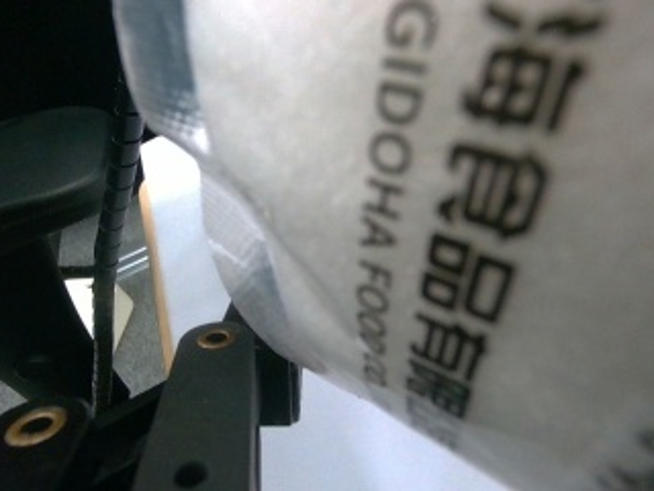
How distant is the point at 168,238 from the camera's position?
29.7cm

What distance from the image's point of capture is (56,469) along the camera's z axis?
63 mm

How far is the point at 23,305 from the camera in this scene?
0.279m

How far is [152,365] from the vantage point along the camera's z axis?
1.167 m

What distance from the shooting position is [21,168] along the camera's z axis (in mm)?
216

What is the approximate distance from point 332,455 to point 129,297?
125.4 cm

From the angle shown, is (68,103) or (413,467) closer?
(413,467)

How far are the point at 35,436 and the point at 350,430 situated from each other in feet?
0.469

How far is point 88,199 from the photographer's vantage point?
0.210m

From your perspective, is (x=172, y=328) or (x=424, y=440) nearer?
(x=424, y=440)

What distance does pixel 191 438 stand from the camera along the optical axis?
0.065m

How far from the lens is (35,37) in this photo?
0.829ft

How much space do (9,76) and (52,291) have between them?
131mm

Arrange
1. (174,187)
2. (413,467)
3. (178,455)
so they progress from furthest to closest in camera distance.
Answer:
1. (174,187)
2. (413,467)
3. (178,455)

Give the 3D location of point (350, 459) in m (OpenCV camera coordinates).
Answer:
(0.010, 0.088, 0.183)

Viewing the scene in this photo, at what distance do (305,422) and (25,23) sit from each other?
10.34 inches

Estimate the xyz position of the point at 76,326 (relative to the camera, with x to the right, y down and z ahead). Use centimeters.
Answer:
(-17.6, 5.7, 31.3)

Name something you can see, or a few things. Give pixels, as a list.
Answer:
- pouch (511, 224)
